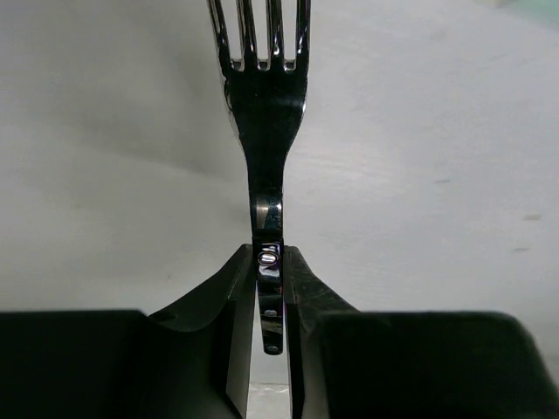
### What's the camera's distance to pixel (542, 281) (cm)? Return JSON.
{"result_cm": 23.3}

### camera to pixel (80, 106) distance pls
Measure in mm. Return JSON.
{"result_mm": 139}

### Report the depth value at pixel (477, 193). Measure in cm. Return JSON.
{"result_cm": 18.3}

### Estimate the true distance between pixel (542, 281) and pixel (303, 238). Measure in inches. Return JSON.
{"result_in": 6.9}

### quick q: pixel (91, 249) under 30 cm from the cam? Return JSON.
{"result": true}

